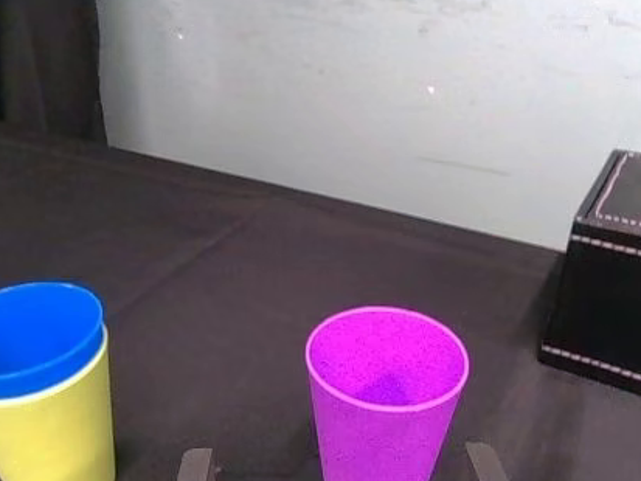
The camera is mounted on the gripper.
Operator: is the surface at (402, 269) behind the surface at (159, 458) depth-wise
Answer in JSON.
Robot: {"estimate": true}
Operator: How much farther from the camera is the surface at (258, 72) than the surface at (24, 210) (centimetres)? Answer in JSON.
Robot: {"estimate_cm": 33.3}
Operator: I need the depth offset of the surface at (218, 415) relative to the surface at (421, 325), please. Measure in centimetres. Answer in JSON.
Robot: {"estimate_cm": 5.8}
